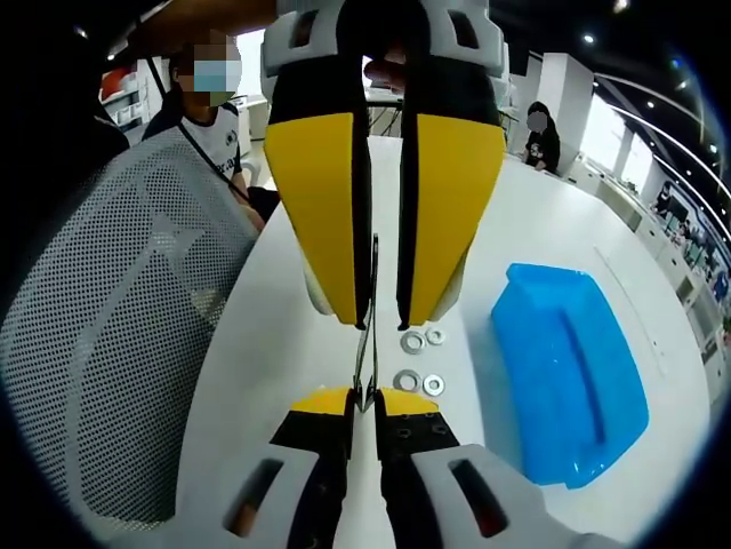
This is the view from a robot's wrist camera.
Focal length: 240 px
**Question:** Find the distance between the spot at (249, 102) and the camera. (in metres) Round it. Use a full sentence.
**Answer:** The range from the camera to the spot at (249, 102) is 3.03 m.

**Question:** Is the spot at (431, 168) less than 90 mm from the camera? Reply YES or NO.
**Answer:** YES

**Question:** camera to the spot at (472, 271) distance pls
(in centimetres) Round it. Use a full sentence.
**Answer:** The spot at (472, 271) lies at roughly 23 cm from the camera.

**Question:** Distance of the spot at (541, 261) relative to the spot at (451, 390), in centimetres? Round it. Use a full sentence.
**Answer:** The vector from the spot at (451, 390) to the spot at (541, 261) has a length of 23 cm.

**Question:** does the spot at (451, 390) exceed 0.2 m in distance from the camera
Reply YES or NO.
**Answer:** NO

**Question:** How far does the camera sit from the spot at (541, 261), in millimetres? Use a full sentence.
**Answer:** The estimated depth of the spot at (541, 261) from the camera is 258 mm.

